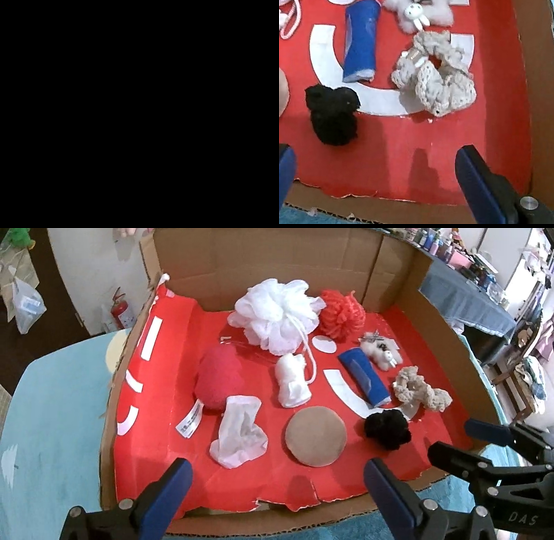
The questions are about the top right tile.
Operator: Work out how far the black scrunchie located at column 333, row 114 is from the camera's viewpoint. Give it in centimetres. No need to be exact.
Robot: 15
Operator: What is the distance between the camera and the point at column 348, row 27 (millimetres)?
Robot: 197
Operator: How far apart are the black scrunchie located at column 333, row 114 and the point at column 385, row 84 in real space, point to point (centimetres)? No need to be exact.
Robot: 6
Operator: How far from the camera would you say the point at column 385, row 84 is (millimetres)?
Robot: 195
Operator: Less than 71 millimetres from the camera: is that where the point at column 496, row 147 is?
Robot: No
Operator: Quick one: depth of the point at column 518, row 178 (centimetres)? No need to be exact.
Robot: 16
